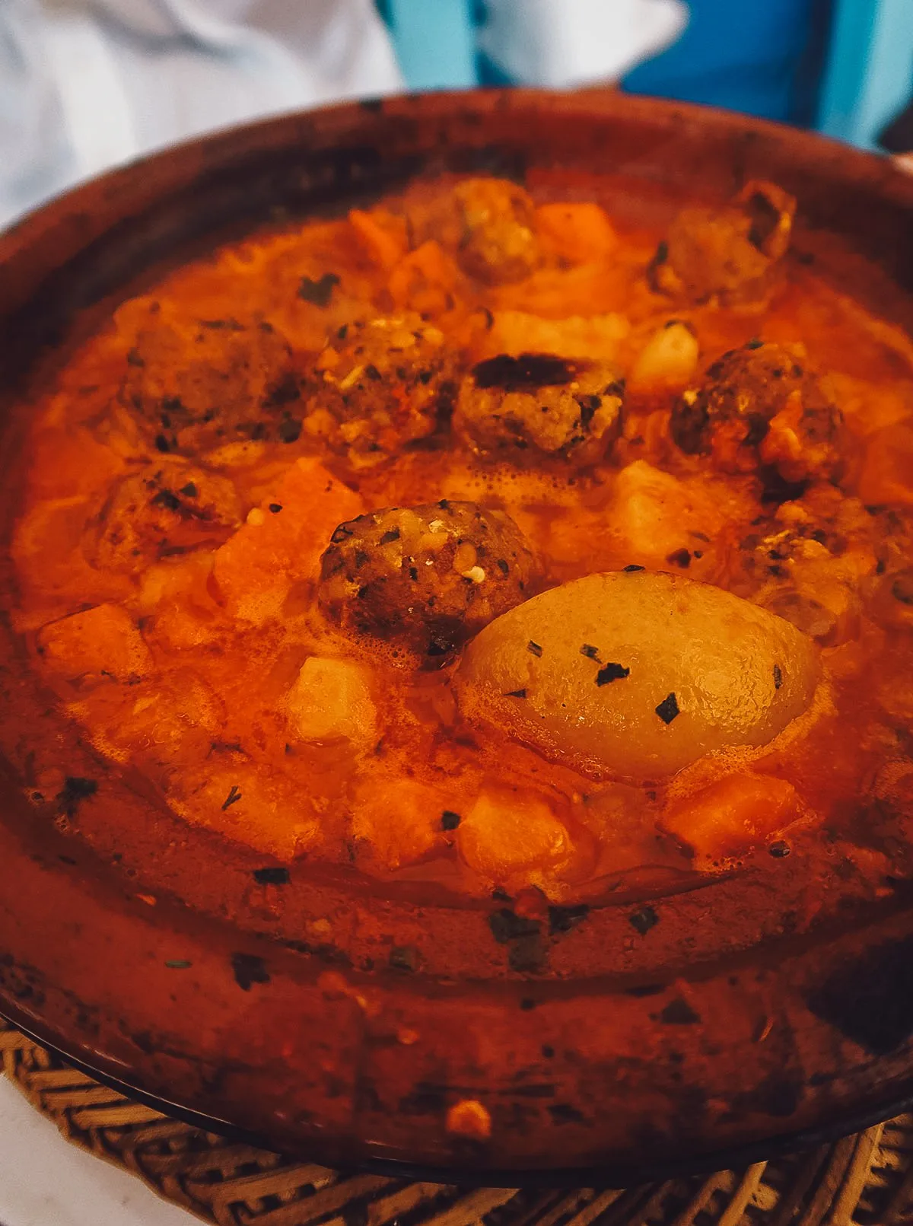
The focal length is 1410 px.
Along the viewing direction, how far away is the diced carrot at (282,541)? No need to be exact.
about 27 cm
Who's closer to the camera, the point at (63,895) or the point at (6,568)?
the point at (63,895)
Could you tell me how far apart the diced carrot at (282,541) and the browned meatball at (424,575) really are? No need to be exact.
about 4 cm
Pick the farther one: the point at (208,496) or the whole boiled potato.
the point at (208,496)
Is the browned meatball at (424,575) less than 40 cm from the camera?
yes
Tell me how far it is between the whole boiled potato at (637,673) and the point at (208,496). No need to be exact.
about 9 cm
